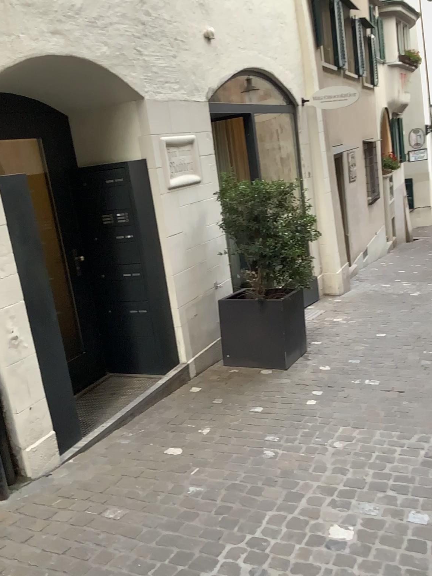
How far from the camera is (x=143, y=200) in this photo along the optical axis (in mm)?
4583

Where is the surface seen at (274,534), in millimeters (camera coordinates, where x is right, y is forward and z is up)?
(259, 2602, -1086)

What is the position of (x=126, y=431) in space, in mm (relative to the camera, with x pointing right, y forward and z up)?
(-593, 3946, -954)

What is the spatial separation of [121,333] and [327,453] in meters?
2.12

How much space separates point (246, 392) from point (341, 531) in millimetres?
1967

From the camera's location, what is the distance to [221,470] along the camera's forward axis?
326 cm

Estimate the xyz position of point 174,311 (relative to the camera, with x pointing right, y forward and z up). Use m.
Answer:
(-0.34, 4.82, -0.19)

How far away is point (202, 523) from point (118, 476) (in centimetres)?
73

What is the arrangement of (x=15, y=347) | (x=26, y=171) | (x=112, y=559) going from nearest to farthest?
(x=112, y=559)
(x=15, y=347)
(x=26, y=171)

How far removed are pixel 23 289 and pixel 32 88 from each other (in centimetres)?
152

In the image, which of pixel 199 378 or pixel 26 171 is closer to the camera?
pixel 26 171

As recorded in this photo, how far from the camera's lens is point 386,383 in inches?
173

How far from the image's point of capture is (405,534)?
2528mm

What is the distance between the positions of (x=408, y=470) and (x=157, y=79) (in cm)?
335

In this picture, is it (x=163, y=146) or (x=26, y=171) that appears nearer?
(x=26, y=171)

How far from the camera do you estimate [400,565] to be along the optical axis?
2.33m

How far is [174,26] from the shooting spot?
492 centimetres

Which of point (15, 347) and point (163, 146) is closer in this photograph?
point (15, 347)

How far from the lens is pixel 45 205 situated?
4548 mm

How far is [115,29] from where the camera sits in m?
4.16

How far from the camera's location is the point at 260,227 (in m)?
4.89

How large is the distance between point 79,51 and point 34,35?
376 millimetres

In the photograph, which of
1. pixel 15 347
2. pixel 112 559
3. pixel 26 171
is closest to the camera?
pixel 112 559
